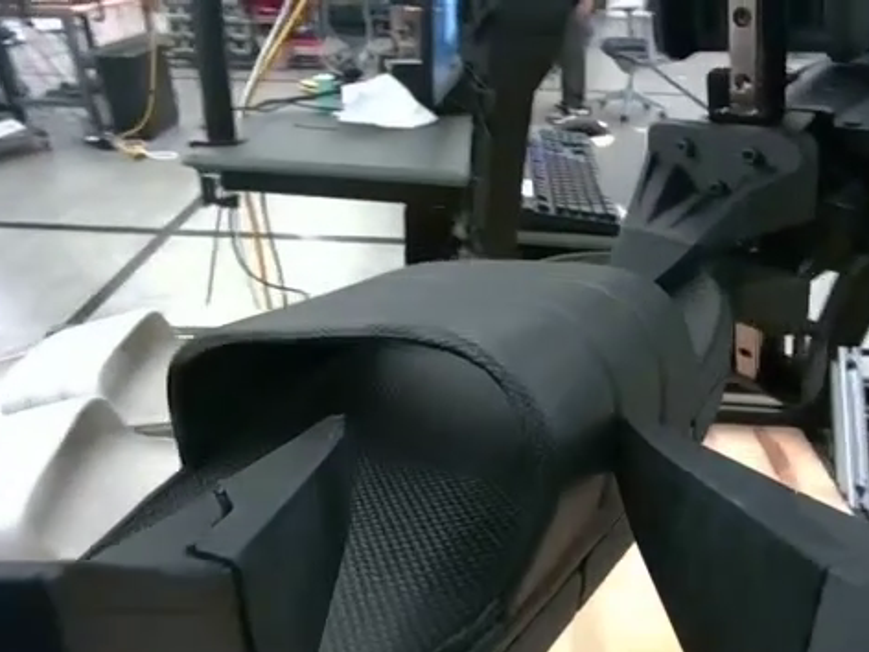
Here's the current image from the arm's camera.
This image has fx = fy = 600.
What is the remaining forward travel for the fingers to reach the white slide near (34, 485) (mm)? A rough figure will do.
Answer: 175 millimeters.
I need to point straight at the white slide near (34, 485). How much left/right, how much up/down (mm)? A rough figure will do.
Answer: 227 millimeters left, 129 millimeters down.
